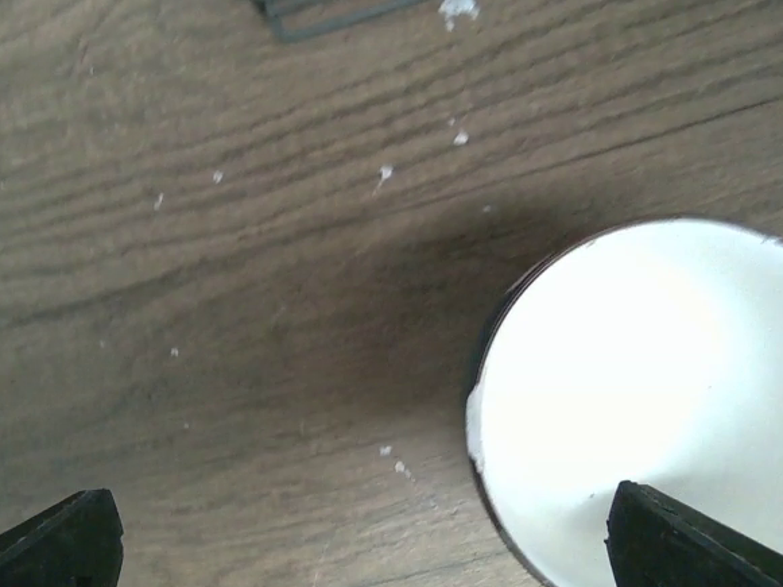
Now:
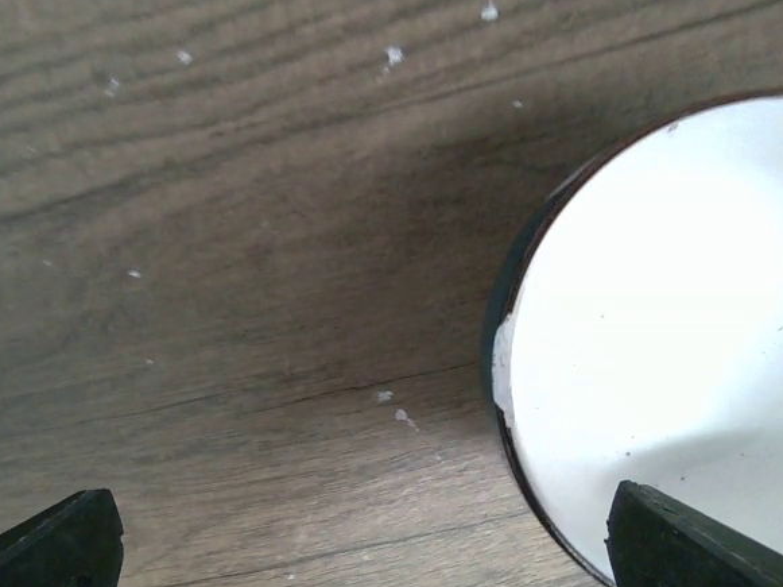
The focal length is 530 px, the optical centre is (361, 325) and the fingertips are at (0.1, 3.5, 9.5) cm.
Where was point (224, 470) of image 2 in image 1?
[249, 518]
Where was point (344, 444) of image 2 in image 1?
[352, 493]
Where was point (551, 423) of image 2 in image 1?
[523, 470]
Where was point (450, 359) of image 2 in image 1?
[440, 418]
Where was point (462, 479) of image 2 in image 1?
[454, 522]
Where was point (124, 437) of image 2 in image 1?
[163, 492]
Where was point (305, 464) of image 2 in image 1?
[318, 512]
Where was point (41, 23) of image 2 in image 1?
[103, 153]
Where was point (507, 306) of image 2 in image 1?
[474, 377]
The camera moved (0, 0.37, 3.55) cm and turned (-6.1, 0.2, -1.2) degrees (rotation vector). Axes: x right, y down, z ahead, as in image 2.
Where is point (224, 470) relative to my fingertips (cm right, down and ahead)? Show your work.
Match in image 1: (249, 518)
Lens distortion: small
Without the rotation = (249, 518) rotated by (6.1, -0.2, 1.2) degrees = (247, 454)
Shift in x = 247 - 224 = 23 px
Pixels from centre = 247 - 361 = -114 px
Depth = (focal length · move right - pixels from centre · move ahead) / shift = (530 · 0 - (-114) · 3.55) / 23 = (0 - (-404.7)) / 23 = 404.7 / 23 = 17.6 cm
Right of the camera = (x - centre x) · depth / focal length = (224 - 361) · 17.6 / 530 = -4.5 cm
Down from the camera = (y - centre y) · depth / focal length = (470 - 325) · 17.6 / 530 = 4.8 cm
Offset = (right, down, depth) - fingertips = (-4.5, 4.8, 17.6) - (0.1, 3.5, 9.5) = (-4.6, 1.3, 8.1) cm
Between the fingers? no
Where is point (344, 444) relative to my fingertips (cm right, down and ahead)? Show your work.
Match in image 1: (352, 493)
Lens distortion: small, but there's too little parallax to triangulate reliably
Depth ≈ 17.5 cm
Right of the camera = (x - centre x) · depth / focal length = (344 - 361) · 17.5 / 530 = -0.6 cm
Down from the camera = (y - centre y) · depth / focal length = (444 - 325) · 17.5 / 530 = 3.9 cm
Offset = (right, down, depth) - fingertips = (-0.6, 3.9, 17.5) - (0.1, 3.5, 9.5) = (-0.7, 0.4, 8.0) cm
Between the fingers? no
